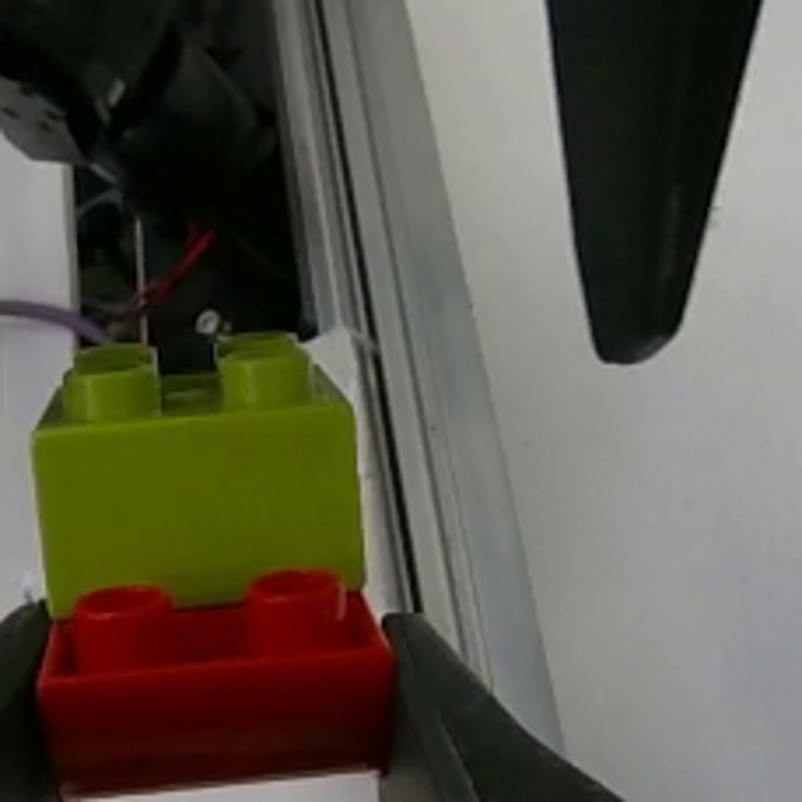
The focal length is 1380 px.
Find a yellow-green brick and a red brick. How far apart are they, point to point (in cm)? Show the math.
Yellow-green brick: pixel (190, 467), depth ~ 13.4 cm
Red brick: pixel (215, 681), depth ~ 12.4 cm
Offset in the image plane ~ 1.9 cm
Depth offset = 13.4 - 12.4 = 1.0 cm
Straight-line distance = sqrt(offset in the image plane**2 + depth offset**2) = sqrt(1.9**2 + 1.0**2) = 2.1 cm
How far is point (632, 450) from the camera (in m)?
0.410
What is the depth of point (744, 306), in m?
0.408
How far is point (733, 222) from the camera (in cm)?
42.0
